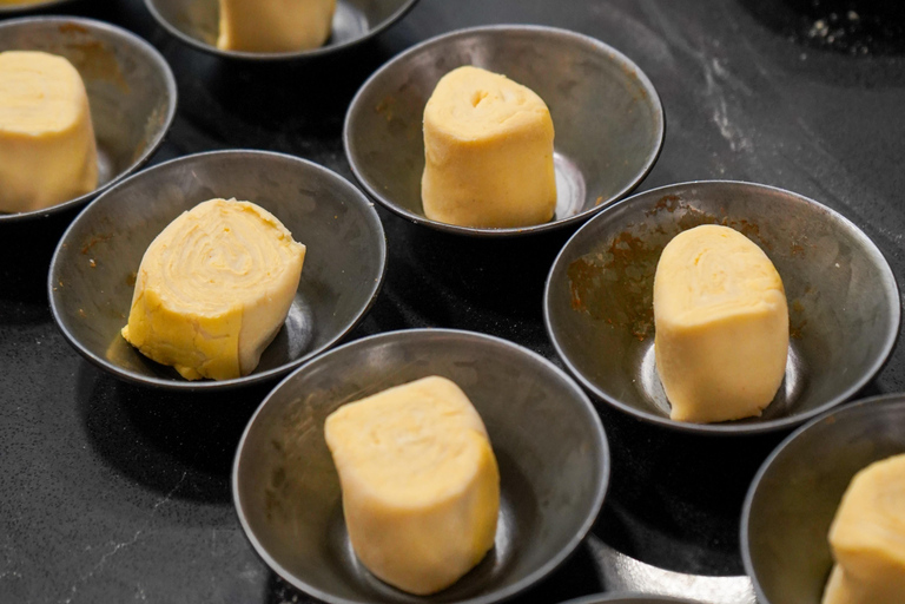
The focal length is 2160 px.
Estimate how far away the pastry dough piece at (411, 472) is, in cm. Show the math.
Endpoints: (385, 389), (447, 588)
Actual size ≈ 4.1 cm
Size in the image = √((447 - 385)² + (588 - 389)²) = 208 px
Depth = focal length · actual size / size in the image = 2160 · 4.1 / 208 = 42.6 cm
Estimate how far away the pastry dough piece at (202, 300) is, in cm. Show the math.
Endpoints: (255, 203), (163, 365)
Actual size ≈ 4.0 cm
Size in the image = √((255 - 163)² + (365 - 203)²) = 186 px
Depth = focal length · actual size / size in the image = 2160 · 4.0 / 186 = 46.5 cm
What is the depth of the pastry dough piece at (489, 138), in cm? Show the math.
Endpoints: (484, 68), (484, 229)
Actual size ≈ 3.6 cm
Size in the image = 229 - 68 = 161 px
Depth = focal length · actual size / size in the image = 2160 · 3.6 / 161 = 48.3 cm
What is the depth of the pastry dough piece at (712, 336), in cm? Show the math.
Endpoints: (720, 225), (720, 423)
Actual size ≈ 4.1 cm
Size in the image = 423 - 225 = 198 px
Depth = focal length · actual size / size in the image = 2160 · 4.1 / 198 = 44.7 cm
